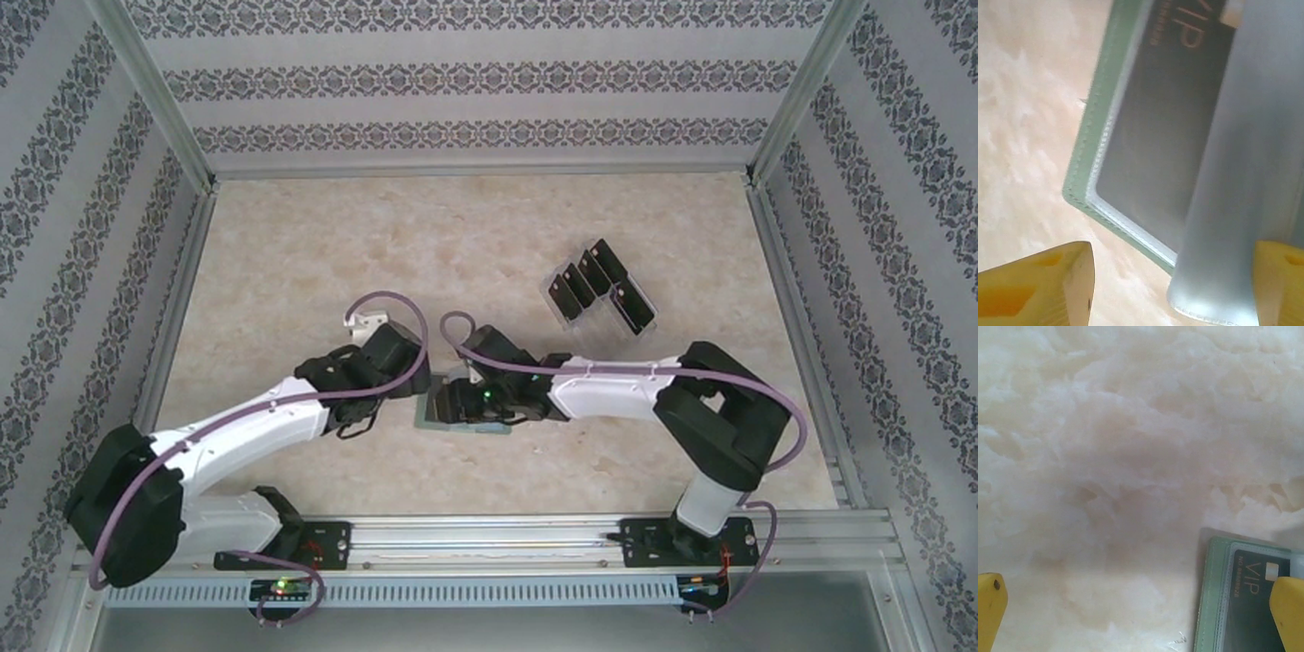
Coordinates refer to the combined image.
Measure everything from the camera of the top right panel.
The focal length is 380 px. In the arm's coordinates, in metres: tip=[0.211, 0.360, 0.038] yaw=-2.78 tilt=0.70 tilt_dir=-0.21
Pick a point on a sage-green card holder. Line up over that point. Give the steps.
Sage-green card holder: pixel (1105, 124)
Where the gripper would land: (1191, 247)
Gap right in the image: about -0.048 m
Gap up in the image: about 0.029 m
Image right, in the arm's axes = (cos(yaw), sin(yaw)) = (cos(-2.78), sin(-2.78)) = (-0.935, -0.354)
Image up, in the arm's axes = (-sin(yaw), cos(yaw)) = (0.354, -0.935)
Move = gap right * image right + gap up * image up = -0.048 * (-0.935, -0.354) + 0.029 * (0.354, -0.935) = (0.055, -0.010) m
Target = tip + move = (0.211, 0.360) + (0.055, -0.010) = (0.266, 0.350) m
Distance to move = sqrt(0.055^2 + (-0.010)^2) = 0.056 m
Lined up to begin with (within 0.02 m)? 0.056 >= 0.02, so no
